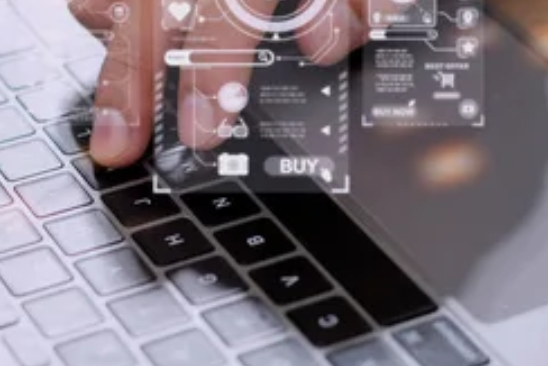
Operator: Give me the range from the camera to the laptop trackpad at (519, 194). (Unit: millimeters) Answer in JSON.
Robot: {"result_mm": 662}
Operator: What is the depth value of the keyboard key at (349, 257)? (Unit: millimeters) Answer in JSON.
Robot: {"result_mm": 637}
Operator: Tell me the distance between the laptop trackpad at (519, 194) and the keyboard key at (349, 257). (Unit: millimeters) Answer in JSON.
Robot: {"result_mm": 60}
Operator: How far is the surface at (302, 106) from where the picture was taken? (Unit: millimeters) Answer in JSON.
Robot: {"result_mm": 696}
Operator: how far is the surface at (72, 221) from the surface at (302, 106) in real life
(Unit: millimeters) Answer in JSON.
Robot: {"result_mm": 88}
